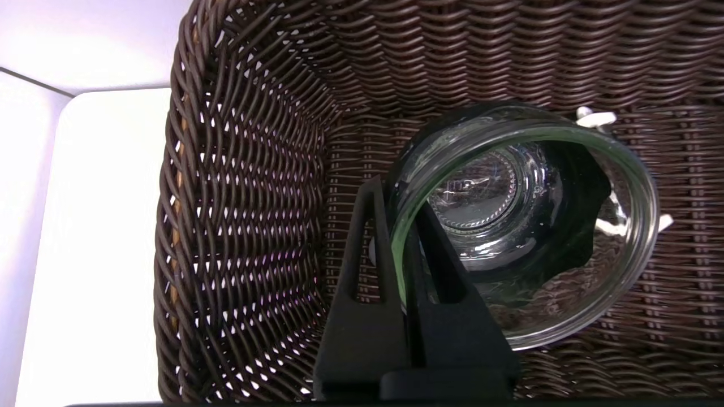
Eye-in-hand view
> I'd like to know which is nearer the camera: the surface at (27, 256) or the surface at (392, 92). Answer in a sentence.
When the surface at (27, 256) and the surface at (392, 92) are compared by distance to the camera, the closer is the surface at (392, 92).
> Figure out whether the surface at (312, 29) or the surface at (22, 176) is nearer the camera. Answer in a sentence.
Between the surface at (22, 176) and the surface at (312, 29), the lens is nearest to the surface at (312, 29).
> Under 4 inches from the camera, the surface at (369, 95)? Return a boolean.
false
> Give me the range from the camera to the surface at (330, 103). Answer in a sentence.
The surface at (330, 103) is at a depth of 8.9 inches.
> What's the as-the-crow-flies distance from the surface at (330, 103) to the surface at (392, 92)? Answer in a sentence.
The estimated distance from the surface at (392, 92) to the surface at (330, 103) is 1.6 inches.
